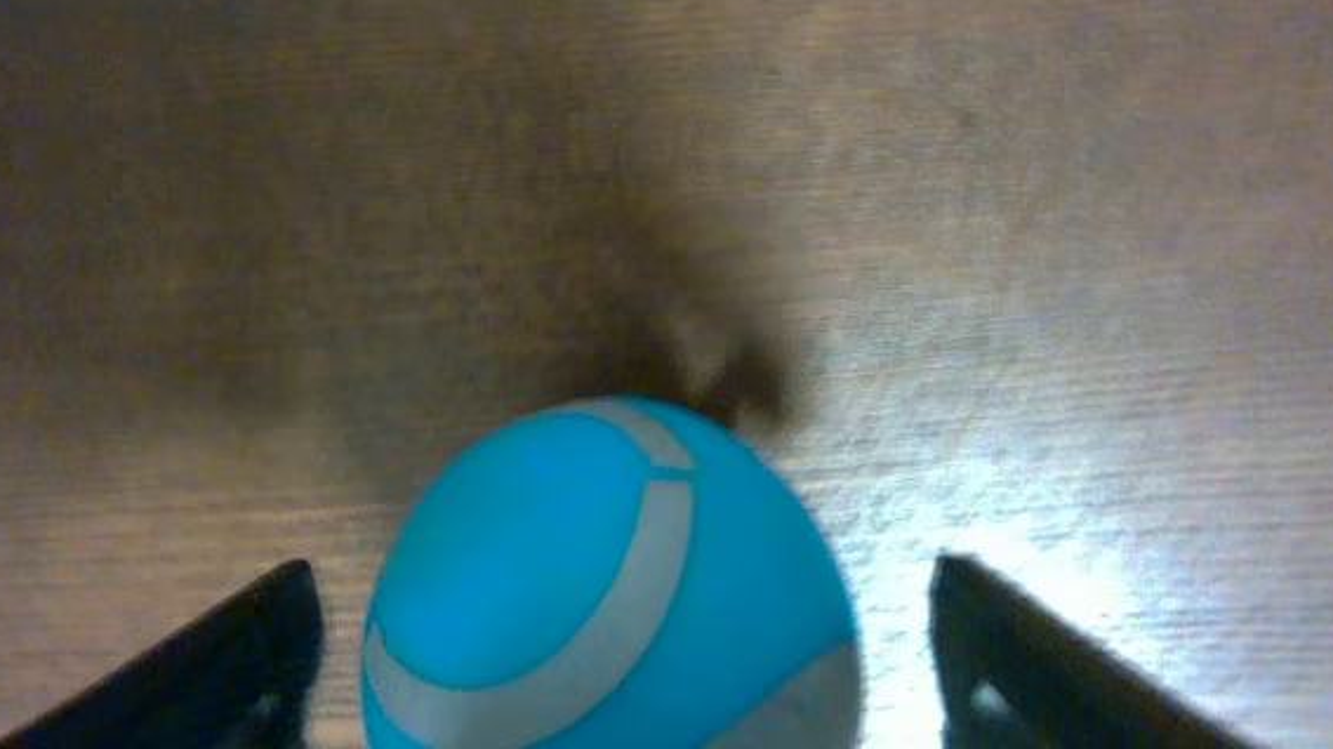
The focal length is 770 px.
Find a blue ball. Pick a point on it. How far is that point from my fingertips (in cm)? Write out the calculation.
Where the fingertips would meet: at (603, 603), depth ≈ 9.5 cm
Blue ball: at (608, 611), depth ≈ 6.8 cm
Ahead = object depth − fingertip depth = 6.8 − 9.5 = -2.7 cm
Right of the fingertips ≈ 0.0 cm
Down from the fingertips ≈ -0.9 cm
Total distance = √(ahead² + right² + down²) = √((-2.7)² + 0.0² + (-0.9)²) = 2.8 cm
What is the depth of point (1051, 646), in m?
0.069
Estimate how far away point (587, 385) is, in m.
0.121
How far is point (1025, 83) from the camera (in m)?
0.111
